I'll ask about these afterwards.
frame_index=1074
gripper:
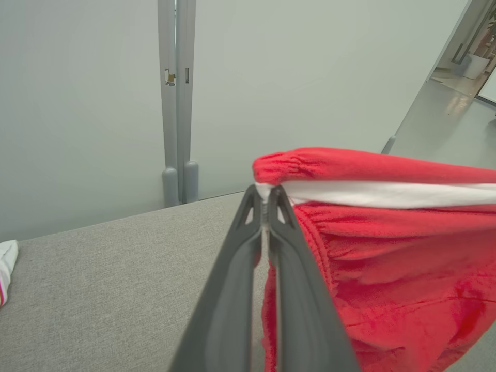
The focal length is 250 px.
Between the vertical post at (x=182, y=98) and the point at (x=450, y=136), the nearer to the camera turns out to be the vertical post at (x=182, y=98).
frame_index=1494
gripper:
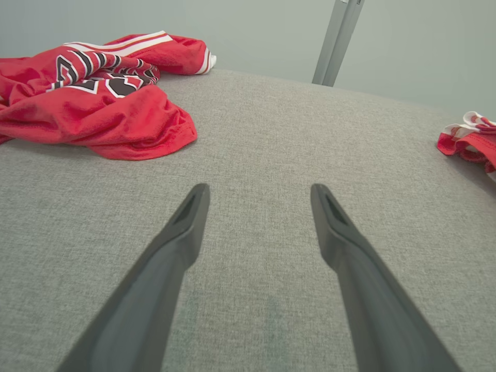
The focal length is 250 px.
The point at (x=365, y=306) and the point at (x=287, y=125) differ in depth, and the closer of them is the point at (x=365, y=306).
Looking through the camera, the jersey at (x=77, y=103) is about 19.3 cm away.
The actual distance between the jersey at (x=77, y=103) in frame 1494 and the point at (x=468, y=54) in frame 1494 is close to 92.7 cm.
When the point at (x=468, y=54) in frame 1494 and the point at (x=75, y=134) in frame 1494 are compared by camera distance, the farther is the point at (x=468, y=54) in frame 1494.
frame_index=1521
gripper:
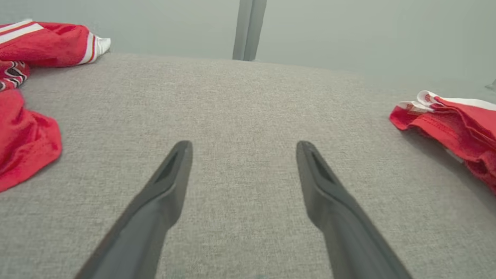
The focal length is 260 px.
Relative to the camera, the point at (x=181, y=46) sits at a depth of 67.7 cm.
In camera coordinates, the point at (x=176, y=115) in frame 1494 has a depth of 24.3 cm.
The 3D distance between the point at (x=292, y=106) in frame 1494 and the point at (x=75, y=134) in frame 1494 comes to 23.7 cm.
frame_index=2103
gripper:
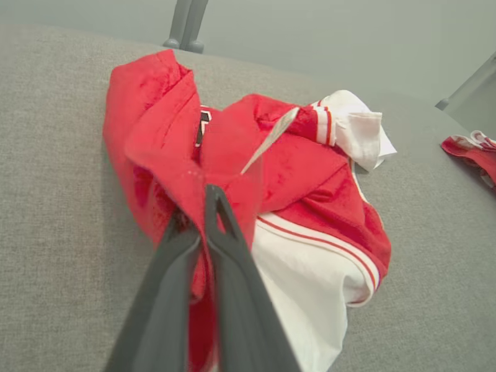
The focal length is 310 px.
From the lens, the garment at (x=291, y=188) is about 26.0 cm away.
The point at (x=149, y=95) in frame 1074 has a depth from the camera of 54.9 cm.
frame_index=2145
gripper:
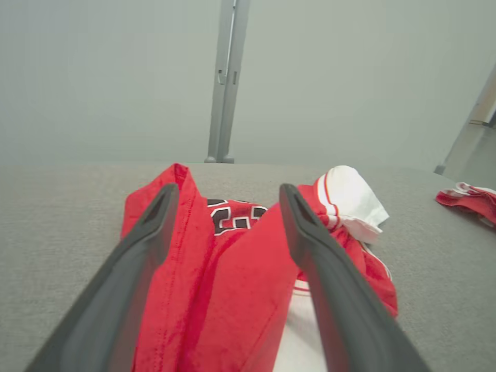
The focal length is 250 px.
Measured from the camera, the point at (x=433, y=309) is 26.8 cm away.
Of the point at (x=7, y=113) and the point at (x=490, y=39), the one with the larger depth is the point at (x=490, y=39).
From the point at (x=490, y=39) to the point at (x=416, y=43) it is 31.2 cm.
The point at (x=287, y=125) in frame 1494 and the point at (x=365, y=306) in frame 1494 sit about 24.3 cm from each other.
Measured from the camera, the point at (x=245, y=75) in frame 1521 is 35.7 cm away.
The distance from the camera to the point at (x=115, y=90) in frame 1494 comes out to 22.1 cm.
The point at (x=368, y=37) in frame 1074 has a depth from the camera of 71.5 cm.
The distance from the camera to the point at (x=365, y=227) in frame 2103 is 25.2 cm.
